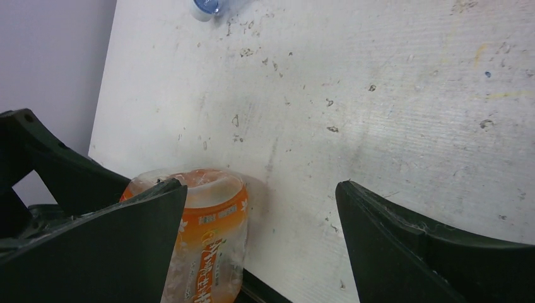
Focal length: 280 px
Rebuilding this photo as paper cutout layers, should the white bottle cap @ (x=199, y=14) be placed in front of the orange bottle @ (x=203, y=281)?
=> no
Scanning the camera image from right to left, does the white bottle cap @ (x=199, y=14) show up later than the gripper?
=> yes
